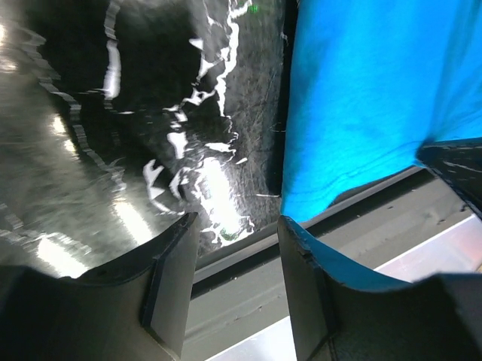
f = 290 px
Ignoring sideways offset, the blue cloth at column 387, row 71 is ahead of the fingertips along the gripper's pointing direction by 5 centimetres.
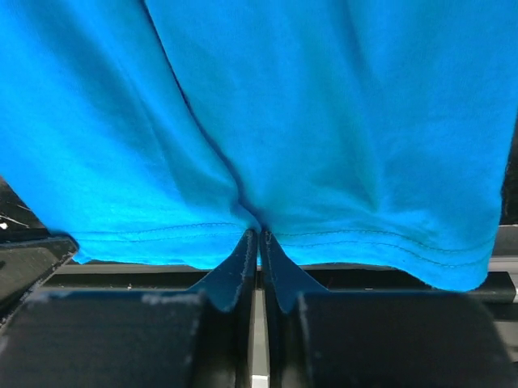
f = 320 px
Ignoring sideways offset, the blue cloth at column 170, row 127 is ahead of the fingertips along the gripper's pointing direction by 2 centimetres.
